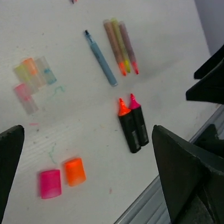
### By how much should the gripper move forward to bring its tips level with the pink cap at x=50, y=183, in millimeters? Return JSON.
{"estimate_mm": 14}

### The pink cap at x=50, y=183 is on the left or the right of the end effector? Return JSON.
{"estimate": "left"}

